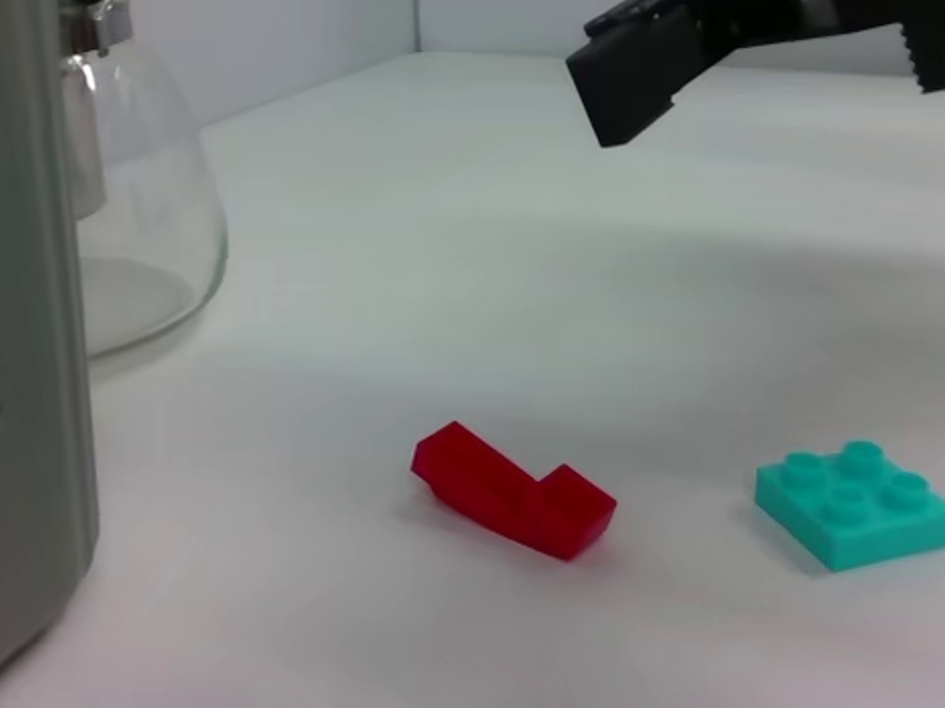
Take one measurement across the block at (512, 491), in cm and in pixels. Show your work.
True size: about 5.0 cm
Edge pixels: (415, 453), (605, 529)
Size in the image = sqrt((605 - 415)^2 + (529 - 453)^2) = 205 px
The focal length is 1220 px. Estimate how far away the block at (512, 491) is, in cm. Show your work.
Depth = focal length * true size / size in the image = 1220 * 5.0 / 205 = 29.8 cm
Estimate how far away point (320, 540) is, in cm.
29.2
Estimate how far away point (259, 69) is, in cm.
73.7
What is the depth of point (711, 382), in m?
0.364
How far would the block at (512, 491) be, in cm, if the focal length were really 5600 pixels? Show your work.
Depth = focal length * true size / size in the image = 5600 * 5.0 / 205 = 136.6 cm
